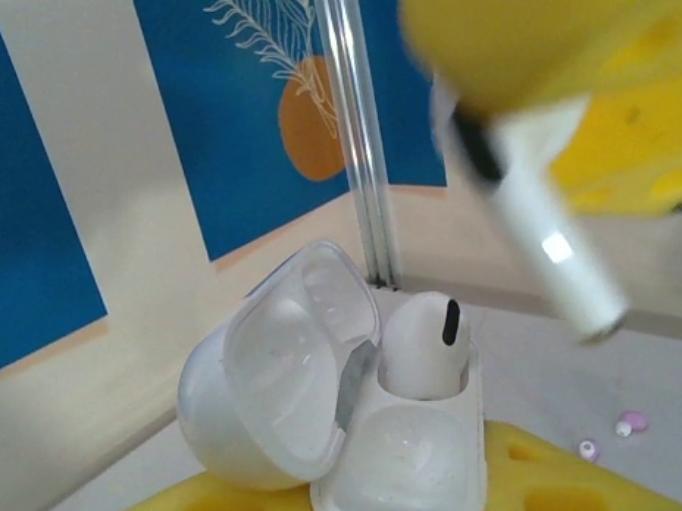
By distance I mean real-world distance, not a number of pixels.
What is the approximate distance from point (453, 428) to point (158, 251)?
579 mm

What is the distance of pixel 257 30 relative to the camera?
679 millimetres

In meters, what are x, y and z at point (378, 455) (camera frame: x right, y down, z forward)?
(0.005, 0.024, 0.069)

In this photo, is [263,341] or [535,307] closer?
[263,341]

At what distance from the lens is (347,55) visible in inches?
30.01

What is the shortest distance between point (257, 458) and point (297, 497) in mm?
11

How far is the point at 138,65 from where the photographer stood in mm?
576

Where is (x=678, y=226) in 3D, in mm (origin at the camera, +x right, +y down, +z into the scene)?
(363, -31, 589)

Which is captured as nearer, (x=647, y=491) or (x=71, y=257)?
(x=647, y=491)

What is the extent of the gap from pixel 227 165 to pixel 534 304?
1.377 ft

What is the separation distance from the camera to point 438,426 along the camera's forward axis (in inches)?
2.89

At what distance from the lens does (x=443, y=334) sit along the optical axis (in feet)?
0.298

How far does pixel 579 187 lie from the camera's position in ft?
0.219

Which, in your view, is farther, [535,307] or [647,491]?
[535,307]

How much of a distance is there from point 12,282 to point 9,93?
6.25 inches

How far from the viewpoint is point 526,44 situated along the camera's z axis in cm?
4.0

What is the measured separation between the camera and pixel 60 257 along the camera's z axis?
0.543 metres

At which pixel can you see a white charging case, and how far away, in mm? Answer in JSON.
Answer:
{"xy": [393, 482], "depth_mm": 65}
